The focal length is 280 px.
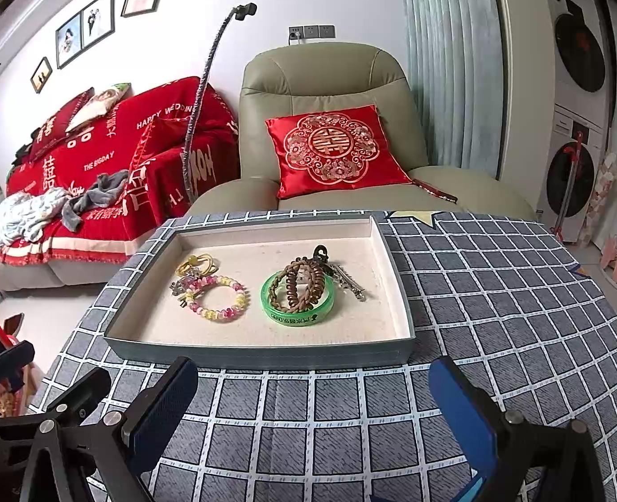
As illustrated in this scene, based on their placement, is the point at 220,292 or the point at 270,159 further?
the point at 270,159

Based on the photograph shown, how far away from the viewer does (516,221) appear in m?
0.402

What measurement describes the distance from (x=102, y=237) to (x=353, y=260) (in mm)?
1050

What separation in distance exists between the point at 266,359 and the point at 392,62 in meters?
1.308

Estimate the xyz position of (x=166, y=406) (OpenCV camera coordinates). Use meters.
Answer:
(-0.044, 0.046, 0.066)

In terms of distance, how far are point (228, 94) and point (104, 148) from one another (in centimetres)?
84.2

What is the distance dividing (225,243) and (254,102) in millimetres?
874

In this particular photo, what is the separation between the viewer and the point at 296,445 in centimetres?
15.6

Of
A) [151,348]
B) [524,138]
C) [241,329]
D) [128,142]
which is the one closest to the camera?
[151,348]

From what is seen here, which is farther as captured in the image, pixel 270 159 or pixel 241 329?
pixel 270 159

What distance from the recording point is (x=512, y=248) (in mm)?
338

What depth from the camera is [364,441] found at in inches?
6.11

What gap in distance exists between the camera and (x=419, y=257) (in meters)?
0.333

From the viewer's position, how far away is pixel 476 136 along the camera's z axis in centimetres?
81.7

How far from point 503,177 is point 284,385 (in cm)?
108.4

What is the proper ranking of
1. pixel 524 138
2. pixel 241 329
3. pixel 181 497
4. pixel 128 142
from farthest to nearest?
pixel 128 142 > pixel 524 138 > pixel 241 329 > pixel 181 497

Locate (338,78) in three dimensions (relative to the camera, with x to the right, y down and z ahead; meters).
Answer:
(0.122, -0.730, 0.987)

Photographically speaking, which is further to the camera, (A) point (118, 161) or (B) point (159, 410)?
(A) point (118, 161)

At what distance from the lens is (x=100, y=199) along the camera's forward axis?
936mm

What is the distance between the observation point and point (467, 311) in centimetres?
24.8

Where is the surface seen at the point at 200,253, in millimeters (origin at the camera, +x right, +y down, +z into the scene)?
(-158, 1, 382)

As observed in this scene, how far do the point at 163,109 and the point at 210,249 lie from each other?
1.322 m

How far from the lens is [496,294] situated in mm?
263
